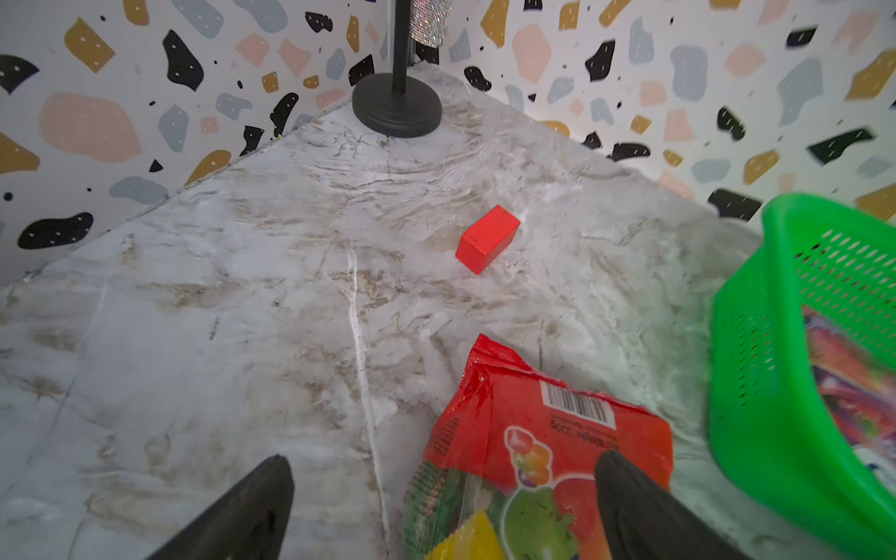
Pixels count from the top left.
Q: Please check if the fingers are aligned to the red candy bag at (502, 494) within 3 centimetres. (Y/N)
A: N.
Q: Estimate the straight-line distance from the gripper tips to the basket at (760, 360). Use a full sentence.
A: The separation between the fingertips and the basket measures 23.9 centimetres.
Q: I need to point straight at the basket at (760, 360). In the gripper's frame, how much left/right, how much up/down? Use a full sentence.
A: It's 21.1 centimetres to the right and 4.4 centimetres down in the gripper's frame.
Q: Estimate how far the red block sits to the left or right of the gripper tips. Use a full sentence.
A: The side offset from the fingertips to the red block works out to 3.8 centimetres to the right.
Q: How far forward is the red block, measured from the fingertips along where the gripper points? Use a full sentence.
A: Moving straight along its axis, the tool tip reaches the level of the red block after 20.1 centimetres.
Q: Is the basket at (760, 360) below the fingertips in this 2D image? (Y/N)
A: N.
